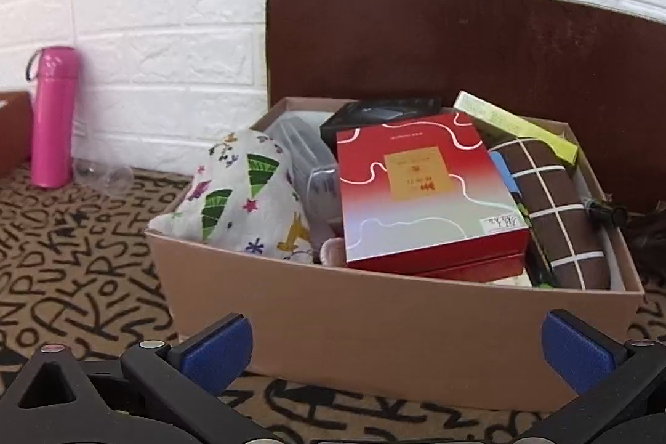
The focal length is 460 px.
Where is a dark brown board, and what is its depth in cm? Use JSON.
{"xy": [596, 53], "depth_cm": 42.6}
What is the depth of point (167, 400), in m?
0.07
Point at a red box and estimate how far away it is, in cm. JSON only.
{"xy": [418, 189], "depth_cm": 28.7}
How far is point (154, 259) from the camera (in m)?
0.26
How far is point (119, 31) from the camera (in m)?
0.49
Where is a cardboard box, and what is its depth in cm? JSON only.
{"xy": [399, 330], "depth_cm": 25.8}
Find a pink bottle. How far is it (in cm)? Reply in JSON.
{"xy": [53, 116], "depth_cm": 49.1}
